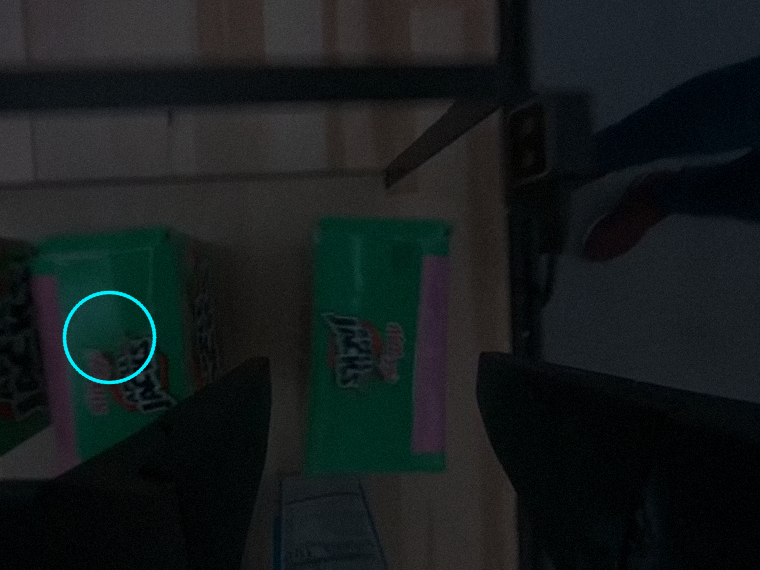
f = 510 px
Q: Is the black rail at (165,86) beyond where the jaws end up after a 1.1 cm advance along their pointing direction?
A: yes
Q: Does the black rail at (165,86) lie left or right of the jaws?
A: left
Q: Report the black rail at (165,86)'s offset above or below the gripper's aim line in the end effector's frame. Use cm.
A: 5.9 cm up
